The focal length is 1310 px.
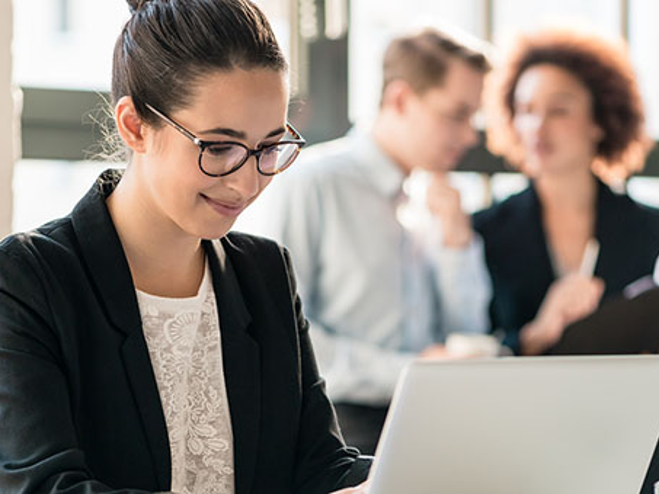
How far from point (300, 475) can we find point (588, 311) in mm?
1531

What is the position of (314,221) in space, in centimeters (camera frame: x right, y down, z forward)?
(-3, -6, 291)

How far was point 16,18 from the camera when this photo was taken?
299cm

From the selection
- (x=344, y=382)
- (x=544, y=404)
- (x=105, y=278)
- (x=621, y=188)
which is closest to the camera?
(x=544, y=404)

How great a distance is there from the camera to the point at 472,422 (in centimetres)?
126

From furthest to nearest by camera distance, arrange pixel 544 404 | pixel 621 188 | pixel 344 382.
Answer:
pixel 621 188 > pixel 344 382 > pixel 544 404

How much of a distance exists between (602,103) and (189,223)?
6.33 feet

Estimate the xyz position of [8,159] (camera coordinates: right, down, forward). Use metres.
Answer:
(-0.59, -0.16, 2.43)

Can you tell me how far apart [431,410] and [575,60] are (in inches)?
87.6

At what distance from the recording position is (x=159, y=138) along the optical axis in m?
1.67

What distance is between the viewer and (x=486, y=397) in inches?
49.4

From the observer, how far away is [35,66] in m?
3.06

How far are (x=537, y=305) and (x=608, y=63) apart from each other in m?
0.65

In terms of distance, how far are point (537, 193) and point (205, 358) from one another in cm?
176

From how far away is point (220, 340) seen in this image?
1.78 meters

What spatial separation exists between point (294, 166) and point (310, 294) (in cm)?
29

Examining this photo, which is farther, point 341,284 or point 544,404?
point 341,284

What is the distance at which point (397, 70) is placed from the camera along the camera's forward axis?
2978 mm

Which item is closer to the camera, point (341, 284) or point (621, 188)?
point (341, 284)

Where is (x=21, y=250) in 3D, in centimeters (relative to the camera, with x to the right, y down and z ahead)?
(-36, 0, 155)

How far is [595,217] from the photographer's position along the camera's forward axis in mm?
3347

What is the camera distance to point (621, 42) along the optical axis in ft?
11.3

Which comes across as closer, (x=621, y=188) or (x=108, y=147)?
(x=108, y=147)
